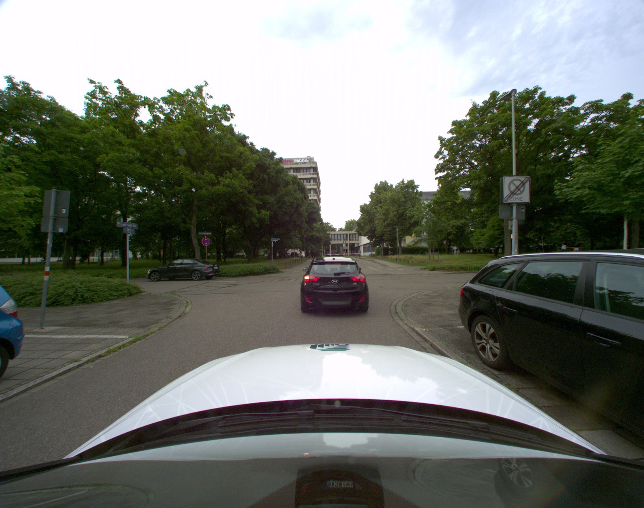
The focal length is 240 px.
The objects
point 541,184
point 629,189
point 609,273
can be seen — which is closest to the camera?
point 609,273

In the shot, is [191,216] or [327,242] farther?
[327,242]

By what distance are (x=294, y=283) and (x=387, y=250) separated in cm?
3986

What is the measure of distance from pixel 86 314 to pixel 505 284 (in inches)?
380

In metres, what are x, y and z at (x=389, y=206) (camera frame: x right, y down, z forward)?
(9.96, -7.18, 38.07)

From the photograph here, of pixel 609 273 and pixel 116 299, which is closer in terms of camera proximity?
pixel 609 273

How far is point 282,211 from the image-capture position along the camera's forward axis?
23174mm

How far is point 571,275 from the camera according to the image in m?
2.18

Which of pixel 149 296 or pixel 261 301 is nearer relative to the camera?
pixel 261 301

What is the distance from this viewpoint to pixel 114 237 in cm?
2575

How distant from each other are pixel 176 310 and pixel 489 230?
3129 centimetres

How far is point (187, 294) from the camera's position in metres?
10.0

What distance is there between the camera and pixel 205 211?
19.5 m

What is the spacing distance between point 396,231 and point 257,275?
2463cm

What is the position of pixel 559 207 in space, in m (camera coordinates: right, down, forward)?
(22.40, -4.32, 23.17)

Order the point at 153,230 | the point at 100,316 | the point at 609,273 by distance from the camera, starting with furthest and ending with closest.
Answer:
the point at 153,230, the point at 100,316, the point at 609,273

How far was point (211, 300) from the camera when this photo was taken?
8777mm

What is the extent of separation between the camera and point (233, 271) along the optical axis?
18010 mm

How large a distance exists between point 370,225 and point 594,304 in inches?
1613

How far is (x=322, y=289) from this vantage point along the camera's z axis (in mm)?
5894

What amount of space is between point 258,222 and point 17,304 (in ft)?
62.0

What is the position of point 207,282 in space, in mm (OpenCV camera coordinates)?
(-7135, 1783, 14408)

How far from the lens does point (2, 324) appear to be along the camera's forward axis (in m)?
3.04
